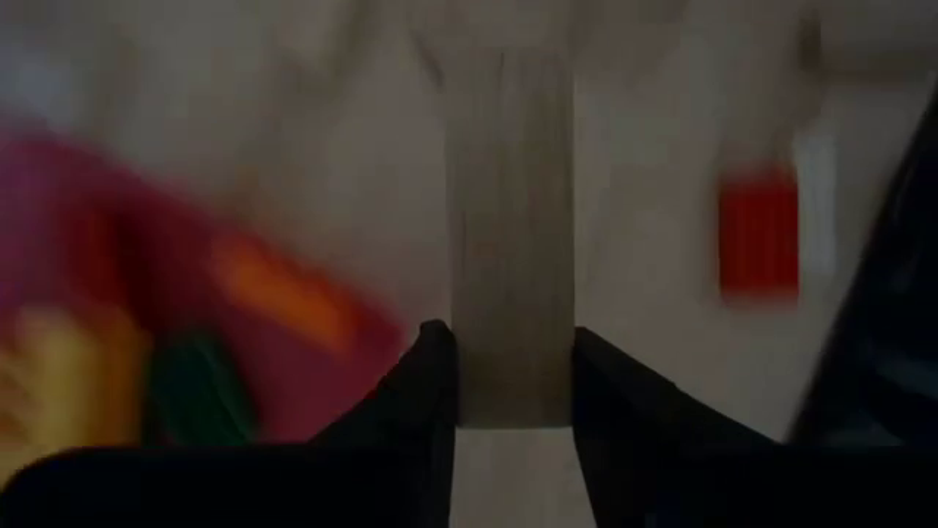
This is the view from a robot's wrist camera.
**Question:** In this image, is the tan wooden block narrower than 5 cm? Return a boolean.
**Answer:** true

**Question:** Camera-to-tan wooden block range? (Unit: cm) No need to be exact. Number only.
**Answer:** 10

